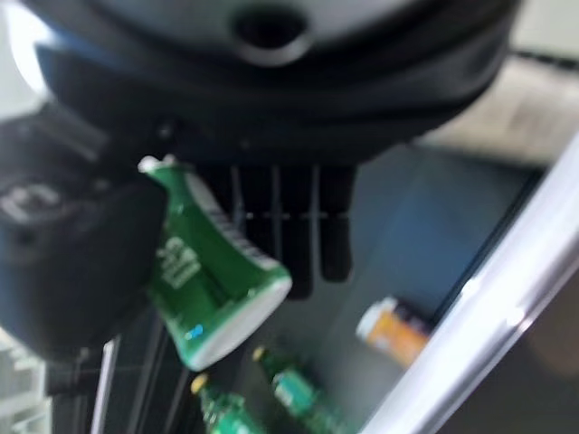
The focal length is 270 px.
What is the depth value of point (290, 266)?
Point (290, 266) sits about 12.2cm away.
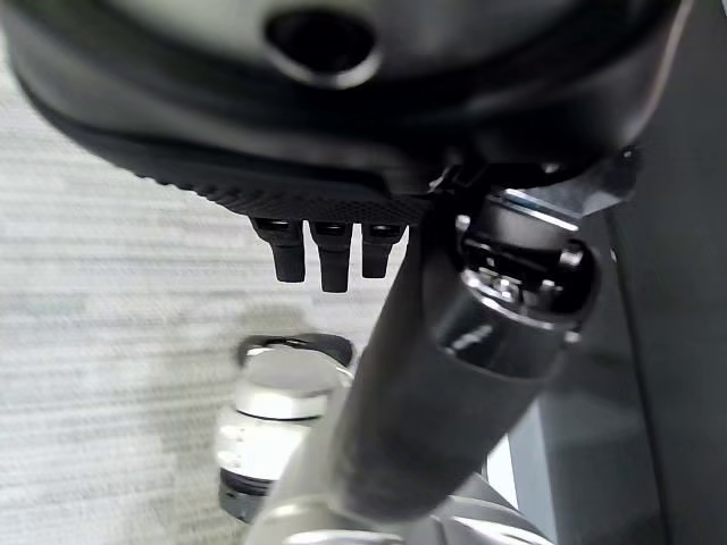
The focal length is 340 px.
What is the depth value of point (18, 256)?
Point (18, 256) sits about 47.9cm away.
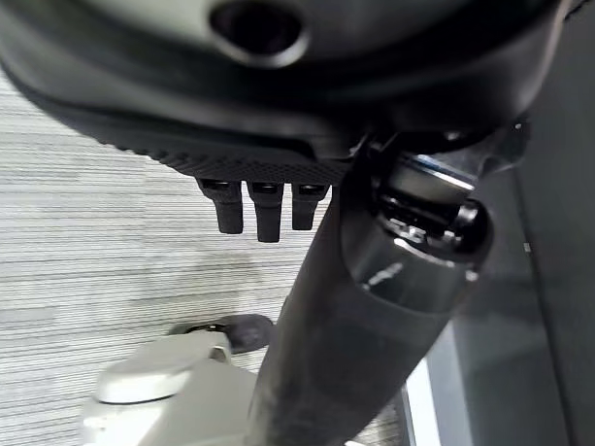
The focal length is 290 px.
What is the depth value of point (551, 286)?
Point (551, 286) sits about 54.3cm away.
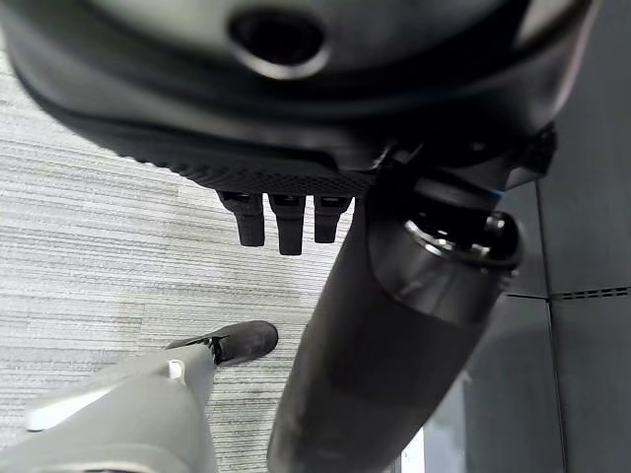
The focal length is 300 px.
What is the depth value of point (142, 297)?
Point (142, 297) sits about 55.4cm away.
